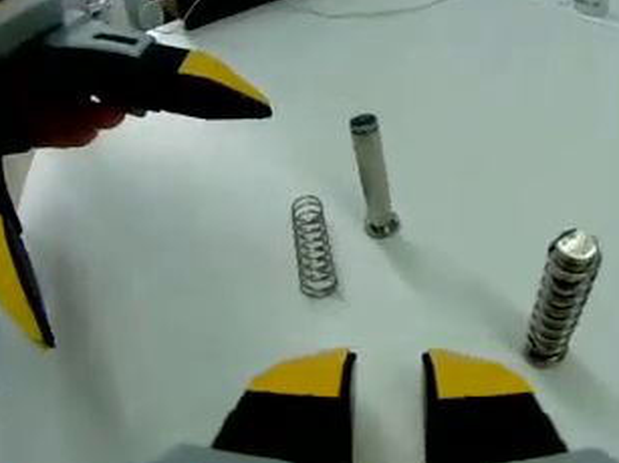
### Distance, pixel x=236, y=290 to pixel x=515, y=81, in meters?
0.238 m or so.

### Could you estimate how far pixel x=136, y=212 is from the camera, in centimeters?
It's about 25.4 cm away.

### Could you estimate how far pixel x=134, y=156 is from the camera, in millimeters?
Depth: 310 mm.

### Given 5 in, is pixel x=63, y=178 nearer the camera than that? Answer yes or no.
no

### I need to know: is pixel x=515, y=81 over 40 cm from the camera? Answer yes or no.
no

